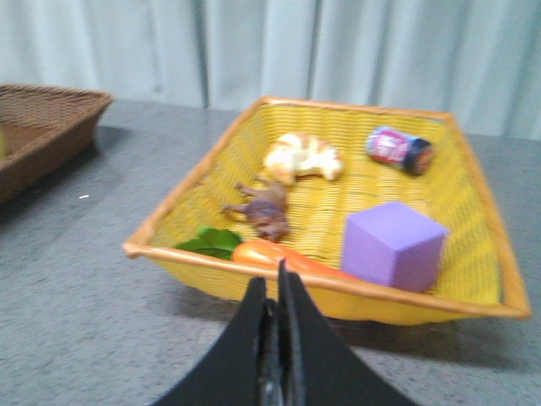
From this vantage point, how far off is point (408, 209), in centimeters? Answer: 37.1
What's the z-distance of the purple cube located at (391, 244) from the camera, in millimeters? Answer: 320
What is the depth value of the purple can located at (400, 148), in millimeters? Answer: 542
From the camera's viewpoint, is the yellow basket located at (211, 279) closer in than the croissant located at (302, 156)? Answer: yes
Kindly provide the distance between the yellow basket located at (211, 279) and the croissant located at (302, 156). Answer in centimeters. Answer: 25.3
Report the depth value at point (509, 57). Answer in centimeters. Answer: 64.3
